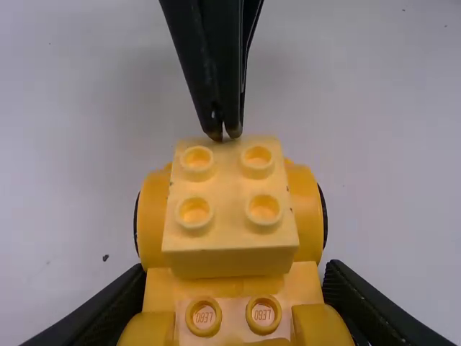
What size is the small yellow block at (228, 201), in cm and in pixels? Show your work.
Physical size ≈ 3.8 cm
Edge pixels: (226, 142), (231, 275)
Size in the image = sqrt((231 - 226)^2 + (275 - 142)^2) = 133 px
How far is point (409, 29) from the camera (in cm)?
19.5
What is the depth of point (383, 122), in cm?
14.7
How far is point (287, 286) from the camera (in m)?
0.080
